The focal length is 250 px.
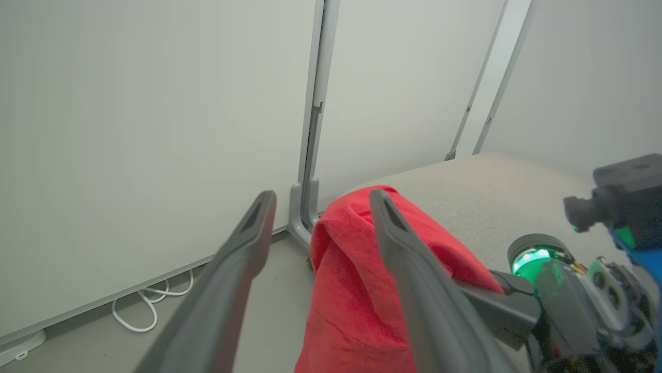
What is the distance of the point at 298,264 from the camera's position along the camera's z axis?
33.36 inches

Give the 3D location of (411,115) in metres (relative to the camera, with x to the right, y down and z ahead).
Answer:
(0.356, -0.280, 1.111)

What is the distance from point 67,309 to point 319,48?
85.8 centimetres

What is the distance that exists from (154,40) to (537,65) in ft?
4.873

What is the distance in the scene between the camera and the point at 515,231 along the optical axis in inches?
19.82

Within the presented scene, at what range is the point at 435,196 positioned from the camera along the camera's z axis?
0.605 meters

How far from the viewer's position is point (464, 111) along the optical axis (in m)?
1.457

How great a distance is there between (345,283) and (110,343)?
717 millimetres

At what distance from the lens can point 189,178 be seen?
58.8 centimetres

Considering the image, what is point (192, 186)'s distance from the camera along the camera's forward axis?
0.601m

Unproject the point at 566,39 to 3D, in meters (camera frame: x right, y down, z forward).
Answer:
(1.020, -0.603, 1.038)

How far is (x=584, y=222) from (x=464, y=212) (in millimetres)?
470

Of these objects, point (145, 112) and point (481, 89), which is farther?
point (481, 89)

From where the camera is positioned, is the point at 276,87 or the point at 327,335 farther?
the point at 276,87

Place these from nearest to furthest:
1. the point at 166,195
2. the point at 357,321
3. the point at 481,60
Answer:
the point at 357,321 → the point at 166,195 → the point at 481,60

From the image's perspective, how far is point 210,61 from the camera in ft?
1.695

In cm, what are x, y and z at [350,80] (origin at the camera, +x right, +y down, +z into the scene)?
(6.4, -31.1, 79.8)

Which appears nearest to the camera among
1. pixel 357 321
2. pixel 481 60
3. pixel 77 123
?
pixel 357 321

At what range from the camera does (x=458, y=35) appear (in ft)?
3.524

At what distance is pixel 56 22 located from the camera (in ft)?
1.137

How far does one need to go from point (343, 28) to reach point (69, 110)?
0.635m

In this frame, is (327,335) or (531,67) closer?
(327,335)

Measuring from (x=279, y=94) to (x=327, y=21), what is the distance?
0.767ft
